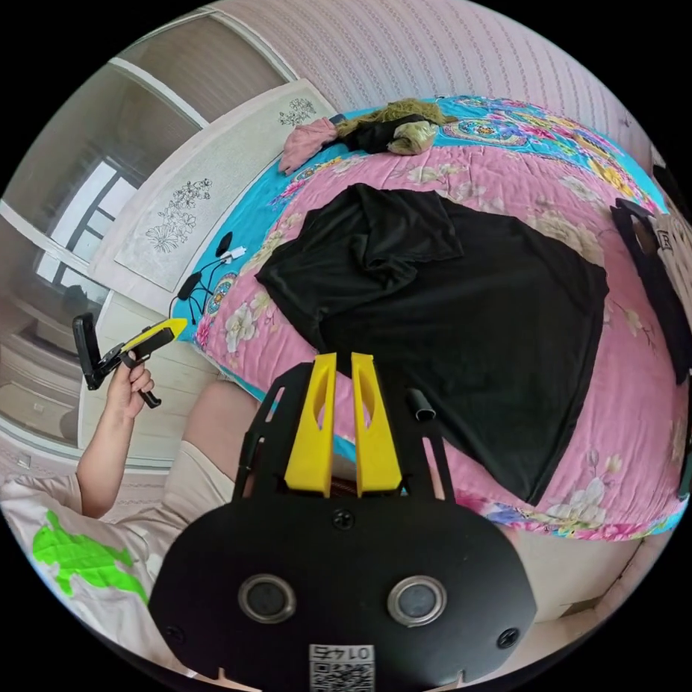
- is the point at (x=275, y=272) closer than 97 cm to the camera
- yes
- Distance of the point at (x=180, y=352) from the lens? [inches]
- approximately 45.2 in
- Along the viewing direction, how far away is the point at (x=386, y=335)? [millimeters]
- approximately 359 mm
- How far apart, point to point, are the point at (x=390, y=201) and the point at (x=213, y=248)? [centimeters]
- approximately 96.2 cm
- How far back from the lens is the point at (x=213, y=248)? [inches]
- approximately 36.5 in
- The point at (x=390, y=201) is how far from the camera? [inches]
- approximately 18.0 in
